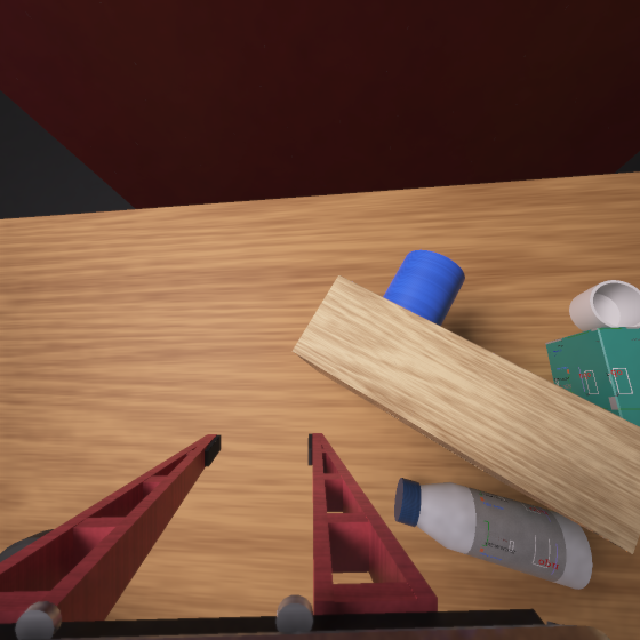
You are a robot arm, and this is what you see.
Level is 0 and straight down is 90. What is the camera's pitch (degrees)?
74°
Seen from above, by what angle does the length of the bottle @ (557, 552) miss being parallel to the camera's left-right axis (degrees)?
14°
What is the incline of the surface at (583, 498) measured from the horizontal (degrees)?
0°
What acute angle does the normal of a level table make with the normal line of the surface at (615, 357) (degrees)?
0°
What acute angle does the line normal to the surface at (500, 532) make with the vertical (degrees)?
9°
